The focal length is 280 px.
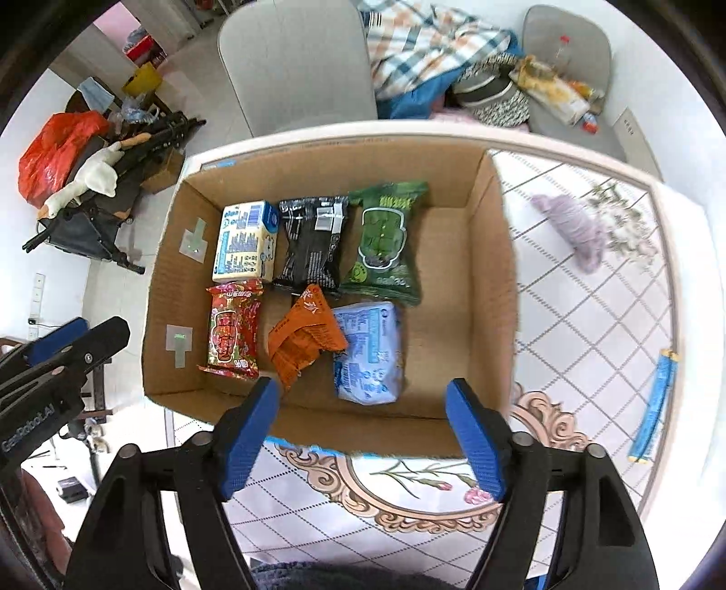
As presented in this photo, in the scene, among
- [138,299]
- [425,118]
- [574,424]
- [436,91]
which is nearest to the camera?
[574,424]

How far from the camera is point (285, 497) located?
0.912ft

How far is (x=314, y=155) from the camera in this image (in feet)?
0.74

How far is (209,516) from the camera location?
0.05 m

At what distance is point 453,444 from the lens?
175mm

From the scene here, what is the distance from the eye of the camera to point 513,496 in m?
0.05

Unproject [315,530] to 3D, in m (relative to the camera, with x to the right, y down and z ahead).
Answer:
(-0.056, 0.278, 0.265)

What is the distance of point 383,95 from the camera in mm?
616

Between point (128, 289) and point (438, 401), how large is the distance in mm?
1738

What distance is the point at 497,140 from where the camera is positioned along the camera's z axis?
11.67 inches

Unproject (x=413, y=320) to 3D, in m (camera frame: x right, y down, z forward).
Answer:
(0.053, 0.012, 0.277)

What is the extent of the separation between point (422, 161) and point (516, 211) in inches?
5.73

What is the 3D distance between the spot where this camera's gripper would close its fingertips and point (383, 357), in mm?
112

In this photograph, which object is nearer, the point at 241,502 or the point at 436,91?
the point at 241,502

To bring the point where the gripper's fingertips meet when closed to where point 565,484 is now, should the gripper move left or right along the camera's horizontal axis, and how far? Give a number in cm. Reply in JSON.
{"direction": "right", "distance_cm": 6.5}

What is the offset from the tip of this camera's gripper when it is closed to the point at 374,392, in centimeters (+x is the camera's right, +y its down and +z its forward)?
(1.1, 3.6, 10.5)

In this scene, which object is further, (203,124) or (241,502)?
(203,124)

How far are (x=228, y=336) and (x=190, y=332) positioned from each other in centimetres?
5.6

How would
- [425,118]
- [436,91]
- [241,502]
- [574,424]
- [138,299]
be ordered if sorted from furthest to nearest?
[138,299] → [425,118] → [436,91] → [241,502] → [574,424]

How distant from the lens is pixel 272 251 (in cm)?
29.7

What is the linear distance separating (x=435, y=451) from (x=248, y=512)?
295 millimetres

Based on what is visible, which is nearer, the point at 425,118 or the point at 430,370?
the point at 430,370

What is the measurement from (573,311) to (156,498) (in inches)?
14.91

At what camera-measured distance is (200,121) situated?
4.188 ft

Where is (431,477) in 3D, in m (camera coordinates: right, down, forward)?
(0.078, 0.184, 0.258)

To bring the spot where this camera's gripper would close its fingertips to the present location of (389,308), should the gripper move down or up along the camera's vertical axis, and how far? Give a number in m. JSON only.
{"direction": "up", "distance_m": 0.036}

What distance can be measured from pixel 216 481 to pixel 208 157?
0.48 meters
